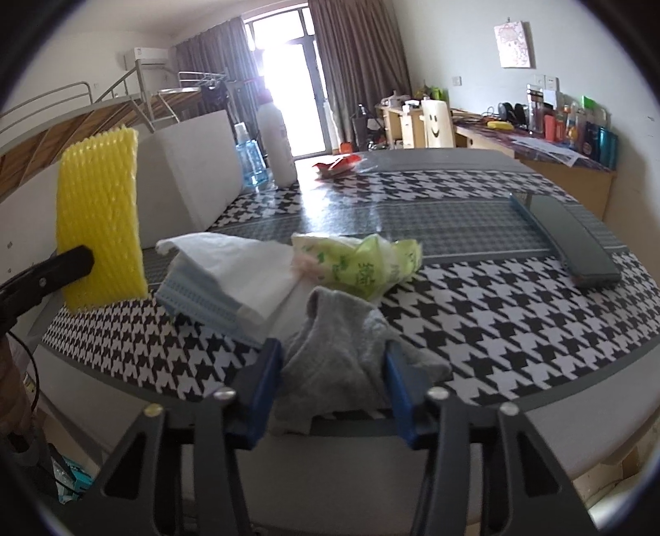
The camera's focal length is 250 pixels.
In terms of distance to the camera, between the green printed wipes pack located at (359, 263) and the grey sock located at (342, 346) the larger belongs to the green printed wipes pack.
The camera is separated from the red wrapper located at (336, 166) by 37.3 centimeters.
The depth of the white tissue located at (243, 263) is 14.2 centimeters.
